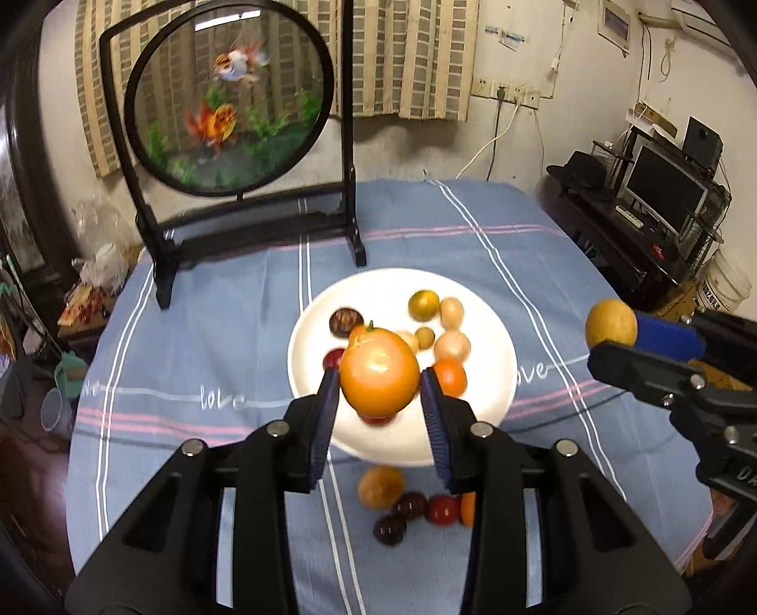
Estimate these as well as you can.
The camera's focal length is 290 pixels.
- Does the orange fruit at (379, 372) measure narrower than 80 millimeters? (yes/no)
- yes
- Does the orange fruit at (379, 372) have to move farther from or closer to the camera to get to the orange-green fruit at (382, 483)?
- farther
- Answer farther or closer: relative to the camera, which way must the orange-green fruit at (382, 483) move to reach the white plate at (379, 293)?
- farther
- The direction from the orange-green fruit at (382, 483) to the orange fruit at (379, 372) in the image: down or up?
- up
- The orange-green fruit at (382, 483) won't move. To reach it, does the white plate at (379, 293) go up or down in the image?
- down
